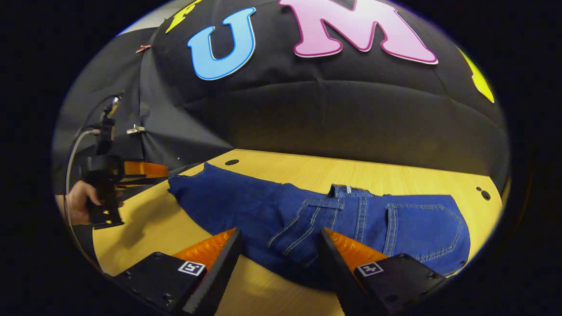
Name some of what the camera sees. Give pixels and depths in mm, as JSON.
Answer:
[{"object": "jeans", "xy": [316, 225], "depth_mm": 163}]

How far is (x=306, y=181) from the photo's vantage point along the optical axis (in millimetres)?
336

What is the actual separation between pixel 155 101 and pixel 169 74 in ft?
0.593

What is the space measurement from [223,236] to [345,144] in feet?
1.240

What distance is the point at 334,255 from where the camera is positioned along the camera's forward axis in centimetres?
8.7

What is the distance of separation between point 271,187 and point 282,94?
0.281 meters

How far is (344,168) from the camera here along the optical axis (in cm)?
36.8

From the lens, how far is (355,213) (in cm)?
16.6

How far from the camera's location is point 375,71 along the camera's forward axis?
24.7cm

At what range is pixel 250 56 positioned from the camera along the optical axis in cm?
34.9

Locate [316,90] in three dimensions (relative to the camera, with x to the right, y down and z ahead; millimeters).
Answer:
(88, -191, 346)

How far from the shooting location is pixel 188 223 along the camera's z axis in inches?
8.82

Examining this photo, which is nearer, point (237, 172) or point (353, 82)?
point (353, 82)

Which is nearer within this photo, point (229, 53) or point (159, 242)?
point (159, 242)

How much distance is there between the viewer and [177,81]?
1.708 ft

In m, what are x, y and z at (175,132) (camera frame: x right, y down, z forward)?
(-0.520, -0.151, 0.631)

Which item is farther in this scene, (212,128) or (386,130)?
(212,128)

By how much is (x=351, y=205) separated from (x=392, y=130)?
10.42 inches
